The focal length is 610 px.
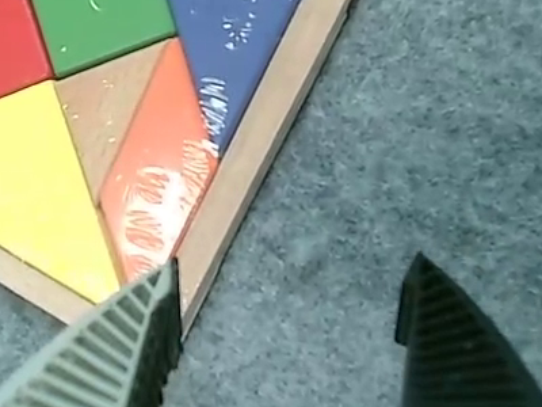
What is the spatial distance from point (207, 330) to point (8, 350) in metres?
0.062

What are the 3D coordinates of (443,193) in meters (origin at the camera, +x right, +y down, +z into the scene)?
(0.041, -0.002, 0.150)

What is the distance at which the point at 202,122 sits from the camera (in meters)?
0.148

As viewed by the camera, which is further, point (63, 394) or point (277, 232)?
point (277, 232)

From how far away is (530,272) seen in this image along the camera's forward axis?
0.491 ft

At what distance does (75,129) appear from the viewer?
153 millimetres

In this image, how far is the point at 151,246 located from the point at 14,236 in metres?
0.039

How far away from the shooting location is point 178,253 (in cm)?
15.6

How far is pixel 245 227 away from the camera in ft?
0.523

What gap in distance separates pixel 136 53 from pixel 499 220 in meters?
0.095

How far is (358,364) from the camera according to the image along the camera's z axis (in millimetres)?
160

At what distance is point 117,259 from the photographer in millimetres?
158

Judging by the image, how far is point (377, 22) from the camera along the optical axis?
14.6cm

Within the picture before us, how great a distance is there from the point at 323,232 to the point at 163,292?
57 millimetres

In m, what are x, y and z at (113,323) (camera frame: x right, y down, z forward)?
(-0.026, 0.020, 0.101)

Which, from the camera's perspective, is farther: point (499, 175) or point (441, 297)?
point (499, 175)

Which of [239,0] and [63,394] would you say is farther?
[239,0]

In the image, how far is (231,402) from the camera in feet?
0.553

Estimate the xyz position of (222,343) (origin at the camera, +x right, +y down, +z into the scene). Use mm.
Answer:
(-13, 38, 166)

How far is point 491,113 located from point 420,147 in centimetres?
1.7

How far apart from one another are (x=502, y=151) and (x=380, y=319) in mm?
50
